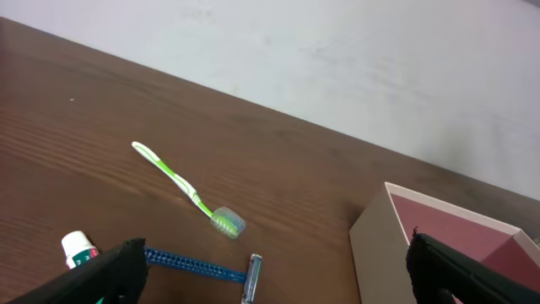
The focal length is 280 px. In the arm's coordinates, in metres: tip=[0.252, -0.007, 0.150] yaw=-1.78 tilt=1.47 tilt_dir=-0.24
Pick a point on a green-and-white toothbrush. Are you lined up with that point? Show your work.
Green-and-white toothbrush: pixel (225, 219)
Where the gripper would land, going straight down: below the picture
Gap right in the picture ≈ 0.002 m
Gap up in the picture ≈ 0.149 m
Picture right, in the arm's axes = (cos(yaw), sin(yaw)) = (cos(-1.78), sin(-1.78)) = (-0.208, -0.978)
Picture up, in the arm's axes = (-sin(yaw), cos(yaw)) = (0.978, -0.208)
Move = gap right · picture right + gap up · picture up = 0.002 · (-0.208, -0.978) + 0.149 · (0.978, -0.208) = (0.145, -0.033) m
Goal = tip + move = (0.252, -0.007) + (0.145, -0.033) = (0.397, -0.040) m
Distance to move = √(0.145² + (-0.033)²) = 0.149 m
Lined up (within 0.02 m)? 0.149 ≥ 0.02, so no
